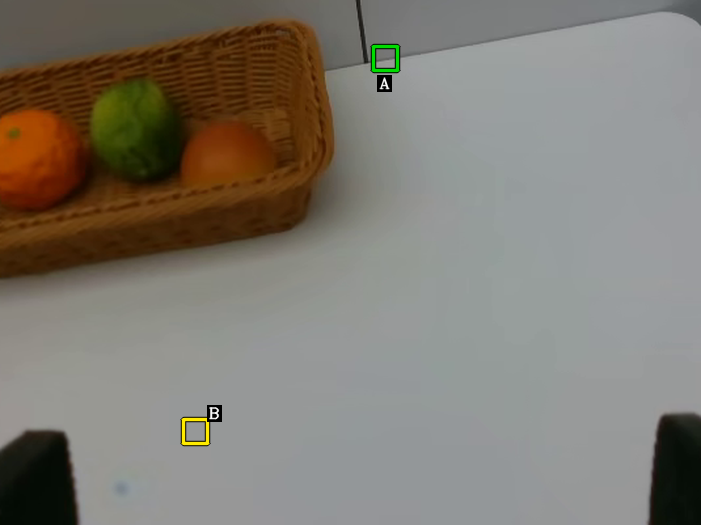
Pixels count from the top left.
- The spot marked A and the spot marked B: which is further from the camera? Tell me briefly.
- I'd go with the spot marked A.
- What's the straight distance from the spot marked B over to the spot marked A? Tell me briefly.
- Straight line: 37.9 centimetres.
